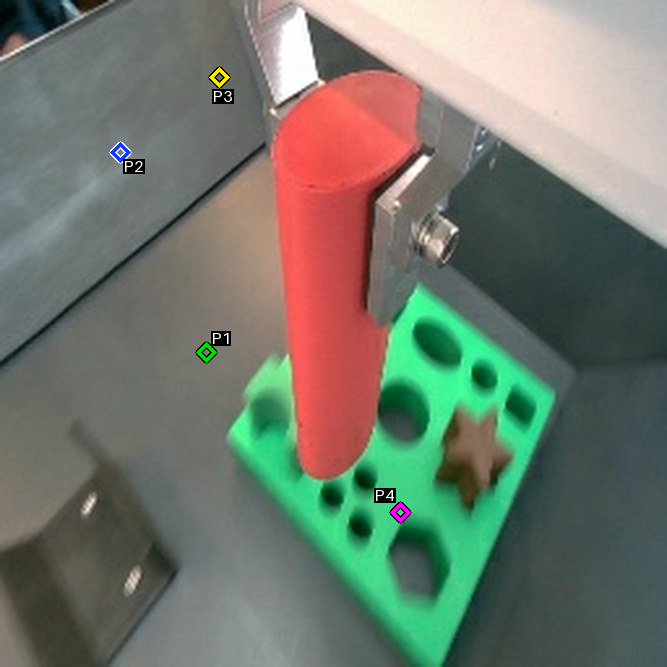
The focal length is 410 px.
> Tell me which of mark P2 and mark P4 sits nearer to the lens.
Mark P4.
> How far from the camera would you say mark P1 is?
18.8 in.
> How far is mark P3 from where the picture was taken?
23.2 in.
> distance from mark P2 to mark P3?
6.6 in.
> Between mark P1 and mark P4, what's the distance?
10.2 in.
